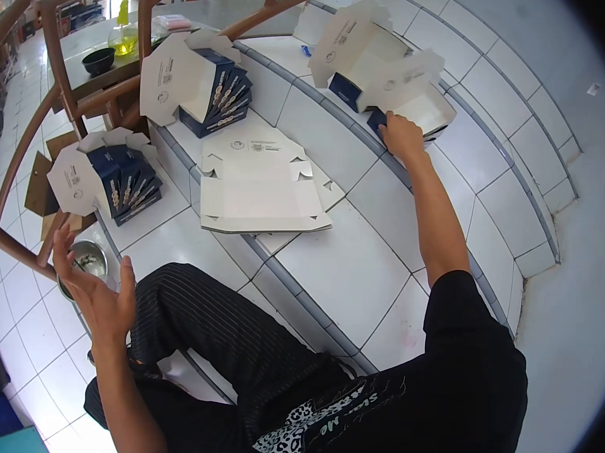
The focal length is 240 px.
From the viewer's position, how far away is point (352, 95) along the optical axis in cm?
54.3

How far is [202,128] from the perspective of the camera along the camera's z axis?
561 mm

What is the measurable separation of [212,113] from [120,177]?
0.28 meters

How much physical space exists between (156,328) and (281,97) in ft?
2.18

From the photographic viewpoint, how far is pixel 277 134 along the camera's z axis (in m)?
0.67

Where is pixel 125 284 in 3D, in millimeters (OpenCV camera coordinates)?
(-218, 72, 233)

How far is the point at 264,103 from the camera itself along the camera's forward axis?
673 mm

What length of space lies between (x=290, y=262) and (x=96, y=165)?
1.752 feet

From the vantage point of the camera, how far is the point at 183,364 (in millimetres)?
642

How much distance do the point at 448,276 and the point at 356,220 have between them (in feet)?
1.18

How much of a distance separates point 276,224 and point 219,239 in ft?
0.84

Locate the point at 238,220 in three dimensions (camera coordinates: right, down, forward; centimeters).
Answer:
(-13.3, -1.3, 49.4)

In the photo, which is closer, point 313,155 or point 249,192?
point 249,192

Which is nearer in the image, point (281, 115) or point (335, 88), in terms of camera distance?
point (335, 88)

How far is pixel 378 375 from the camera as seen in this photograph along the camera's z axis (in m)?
0.26

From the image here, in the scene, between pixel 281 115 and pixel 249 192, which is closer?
pixel 249 192

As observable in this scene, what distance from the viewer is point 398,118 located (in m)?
0.45

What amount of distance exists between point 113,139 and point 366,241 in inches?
29.26

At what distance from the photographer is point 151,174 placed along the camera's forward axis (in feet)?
1.79

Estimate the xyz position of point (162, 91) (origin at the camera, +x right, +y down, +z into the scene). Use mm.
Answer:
(-344, -352, 464)

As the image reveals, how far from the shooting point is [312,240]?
574 millimetres
